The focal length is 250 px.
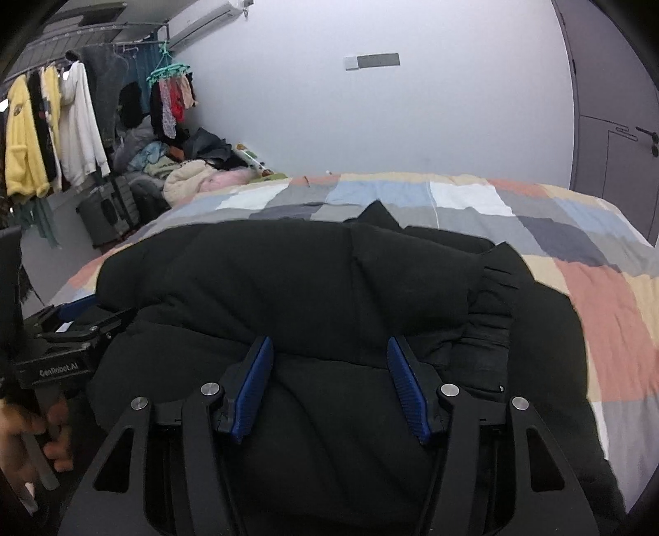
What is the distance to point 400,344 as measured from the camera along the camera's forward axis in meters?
0.108

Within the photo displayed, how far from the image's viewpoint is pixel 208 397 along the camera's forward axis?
6.7cm

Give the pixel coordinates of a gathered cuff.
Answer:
[494, 280]

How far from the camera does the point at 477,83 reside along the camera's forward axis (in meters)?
1.021

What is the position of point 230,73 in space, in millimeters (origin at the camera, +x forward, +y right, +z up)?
(1381, -744, 1554)

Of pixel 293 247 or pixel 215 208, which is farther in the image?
pixel 215 208

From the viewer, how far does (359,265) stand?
137 millimetres

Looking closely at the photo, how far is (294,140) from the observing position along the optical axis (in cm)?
163.9

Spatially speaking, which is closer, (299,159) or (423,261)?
(423,261)

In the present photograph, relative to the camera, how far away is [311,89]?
4.512ft

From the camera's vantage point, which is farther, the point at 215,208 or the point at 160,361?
the point at 215,208

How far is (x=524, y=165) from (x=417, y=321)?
1841 millimetres

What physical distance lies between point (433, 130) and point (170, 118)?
1.762 m

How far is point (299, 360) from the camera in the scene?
12.9 cm

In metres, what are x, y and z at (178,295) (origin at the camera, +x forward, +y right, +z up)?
(0.133, -0.090, -0.012)

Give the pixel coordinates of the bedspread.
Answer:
[597,297]

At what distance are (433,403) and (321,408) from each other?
0.183 feet

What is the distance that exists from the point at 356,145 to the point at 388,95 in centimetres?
42.3

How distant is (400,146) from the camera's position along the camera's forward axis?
1.465 m
